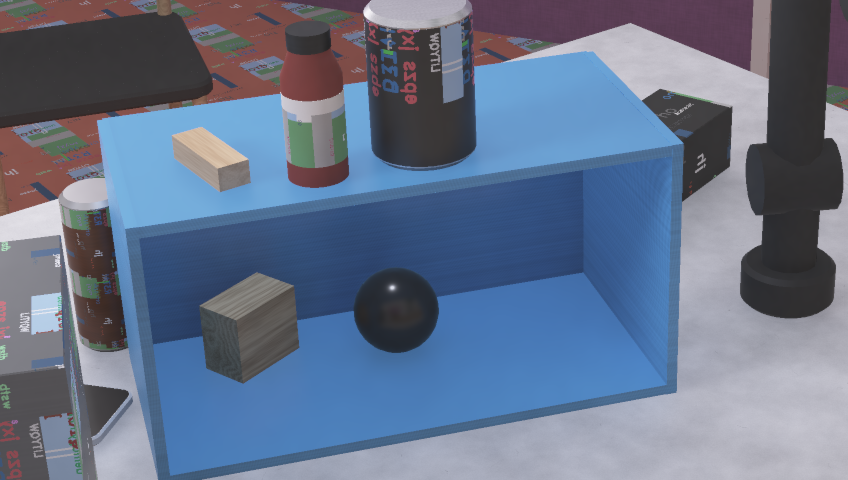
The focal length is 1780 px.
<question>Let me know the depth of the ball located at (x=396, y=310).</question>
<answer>around 4.4 feet</answer>
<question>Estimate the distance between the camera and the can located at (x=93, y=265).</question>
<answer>around 4.6 feet</answer>
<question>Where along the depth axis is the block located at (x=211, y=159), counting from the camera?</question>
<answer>around 4.0 feet</answer>
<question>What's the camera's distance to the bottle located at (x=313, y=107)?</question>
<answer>around 3.9 feet</answer>
